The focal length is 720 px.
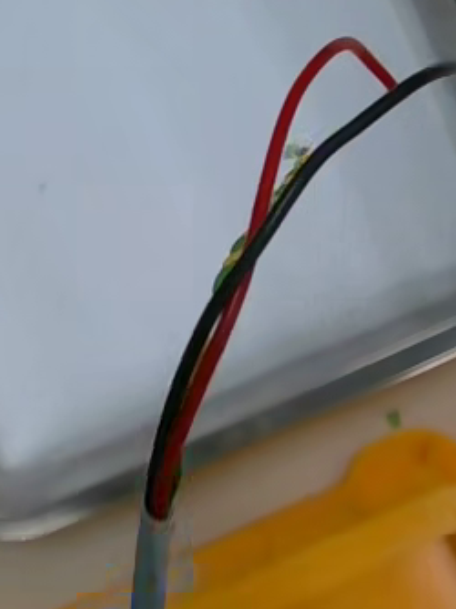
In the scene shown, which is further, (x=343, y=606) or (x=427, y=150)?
(x=343, y=606)

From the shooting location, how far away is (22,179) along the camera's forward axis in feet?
0.884

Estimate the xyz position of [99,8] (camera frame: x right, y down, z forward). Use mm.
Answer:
(-47, -108, 258)

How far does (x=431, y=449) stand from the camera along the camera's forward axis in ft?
0.979

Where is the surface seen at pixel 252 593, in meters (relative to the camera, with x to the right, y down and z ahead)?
(0.008, 0.095, 0.240)

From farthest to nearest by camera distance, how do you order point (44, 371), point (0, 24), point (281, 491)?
point (281, 491), point (44, 371), point (0, 24)

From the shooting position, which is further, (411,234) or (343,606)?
(343,606)

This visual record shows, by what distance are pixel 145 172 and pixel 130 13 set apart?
58 mm

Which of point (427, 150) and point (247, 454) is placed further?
point (247, 454)

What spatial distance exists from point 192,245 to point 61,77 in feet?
0.262

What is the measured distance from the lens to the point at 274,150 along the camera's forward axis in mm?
269

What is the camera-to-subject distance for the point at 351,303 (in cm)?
28.3

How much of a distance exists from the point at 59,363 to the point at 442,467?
6.17 inches

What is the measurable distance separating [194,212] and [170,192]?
1.2 centimetres

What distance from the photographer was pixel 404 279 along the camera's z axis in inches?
11.08

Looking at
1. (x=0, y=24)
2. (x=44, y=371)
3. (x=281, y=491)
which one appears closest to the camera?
(x=0, y=24)

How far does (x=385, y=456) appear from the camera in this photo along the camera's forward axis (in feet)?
0.970

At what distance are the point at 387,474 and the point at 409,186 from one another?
11.0 cm

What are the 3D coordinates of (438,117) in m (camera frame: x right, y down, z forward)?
(0.076, -0.068, 0.271)

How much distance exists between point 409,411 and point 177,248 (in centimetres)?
11.5

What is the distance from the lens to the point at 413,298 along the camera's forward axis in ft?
0.921

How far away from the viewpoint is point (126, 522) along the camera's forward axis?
1.004 ft

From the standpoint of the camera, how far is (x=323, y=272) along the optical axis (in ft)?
0.919
